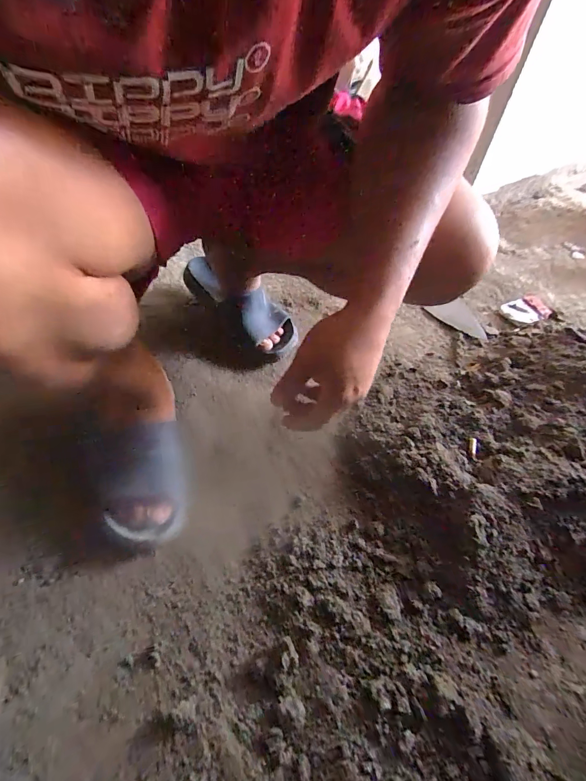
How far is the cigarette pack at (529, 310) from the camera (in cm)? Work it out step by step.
Endpoints: (504, 318), (546, 304)
True span ≈ 9.8 cm
Span in pixels = √((546 - 504)² + (318 - 304)²) = 44 px
Focal length ≈ 370 px
Depth = focal length · true span / span in pixels = 370 · 9.8 / 44 = 82.4 cm
